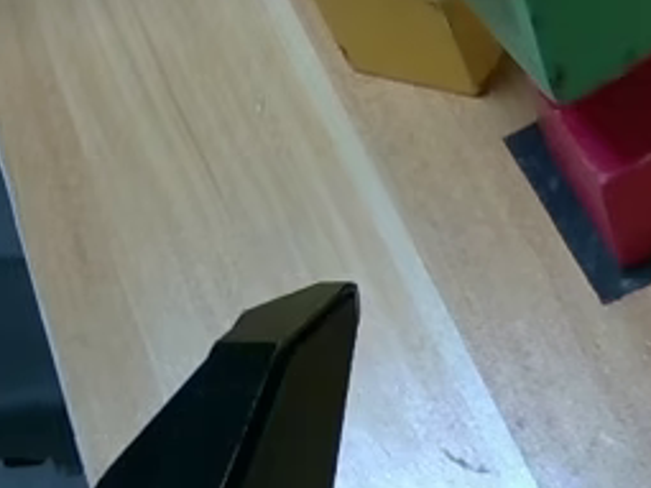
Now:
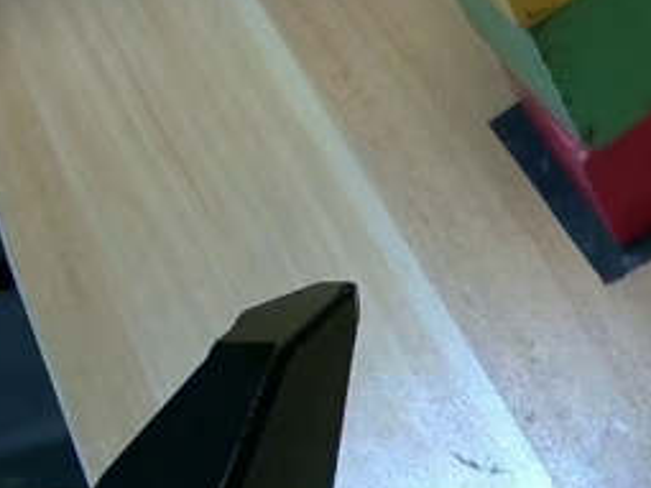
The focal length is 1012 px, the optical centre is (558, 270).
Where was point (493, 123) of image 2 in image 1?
[508, 140]
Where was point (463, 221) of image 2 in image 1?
[470, 229]
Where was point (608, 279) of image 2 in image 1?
[606, 299]
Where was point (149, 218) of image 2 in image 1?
[161, 196]
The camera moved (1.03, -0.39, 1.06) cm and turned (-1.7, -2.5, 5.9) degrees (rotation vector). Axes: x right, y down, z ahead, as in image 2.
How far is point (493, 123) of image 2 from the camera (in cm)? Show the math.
Match in image 1: (508, 140)
Lens distortion: small
Without the rotation = (508, 140) rotated by (1.7, 2.5, -5.9) degrees = (537, 113)
Parallax in x = 537 − 493 = 44 px
Pixels from centre = 537 − 558 = -21 px
Depth = (focal length × move right − pixels from centre × move ahead) ÷ parallax = (1012 × 1.03 − (-21) × 1.06) ÷ 44 = (1042.36 − (-22.26)) ÷ 44 = 1064.62 ÷ 44 = 24.2 cm
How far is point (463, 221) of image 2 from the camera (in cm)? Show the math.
Match in image 1: (470, 229)
Lens distortion: small
Without the rotation = (470, 229) rotated by (1.7, 2.5, -5.9) degrees = (509, 206)
Parallax in x = 509 − 463 = 46 px
Pixels from centre = 509 − 558 = -49 px
Depth = (focal length × move right − pixels from centre × move ahead) ÷ parallax = (1012 × 1.03 − (-49) × 1.06) ÷ 46 = (1042.36 − (-51.94)) ÷ 46 = 1094.3 ÷ 46 = 23.8 cm
